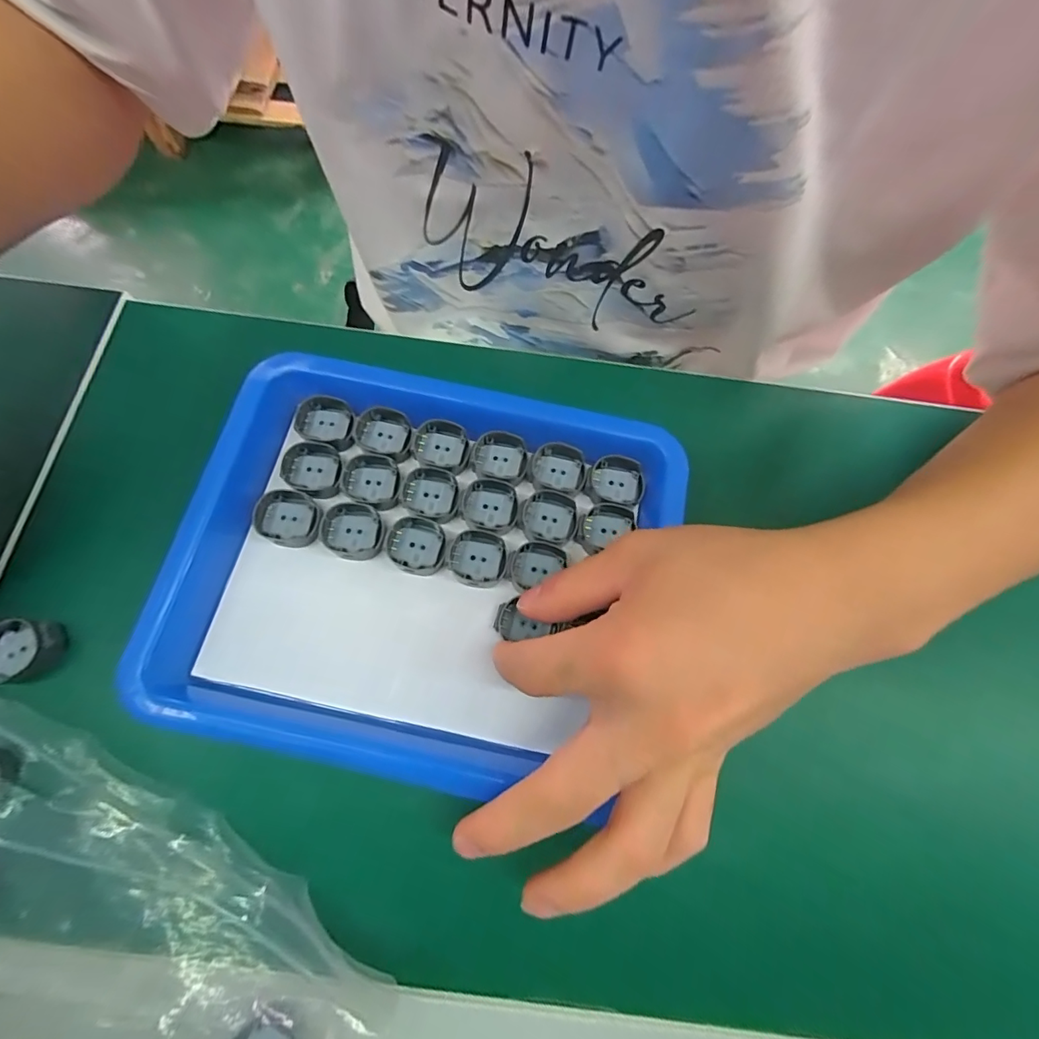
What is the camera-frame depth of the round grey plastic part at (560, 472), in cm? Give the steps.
Edge pixels: (529, 469), (585, 469)
Real span across the view ~ 2.8 cm
Span in pixels = 585 - 529 = 56 px
Focal length ~ 480 px
Depth = focal length * real span / span in pixels = 480 * 2.8 / 56 = 24.0 cm
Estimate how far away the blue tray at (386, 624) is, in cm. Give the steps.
Edge pixels: (228, 414), (683, 521)
Real span across the view ~ 21.2 cm
Span in pixels = sqrt((683 - 228)**2 + (521 - 414)**2) = 467 px
Depth = focal length * real span / span in pixels = 480 * 21.2 / 467 = 21.8 cm
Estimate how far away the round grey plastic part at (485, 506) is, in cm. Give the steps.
Edge pixels: (460, 505), (518, 505)
Real span across the view ~ 2.8 cm
Span in pixels = 518 - 460 = 58 px
Depth = focal length * real span / span in pixels = 480 * 2.8 / 58 = 23.2 cm
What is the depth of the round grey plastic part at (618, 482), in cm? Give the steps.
Edge pixels: (586, 484), (643, 484)
Real span across the view ~ 2.9 cm
Span in pixels = 643 - 586 = 57 px
Depth = focal length * real span / span in pixels = 480 * 2.9 / 57 = 24.4 cm
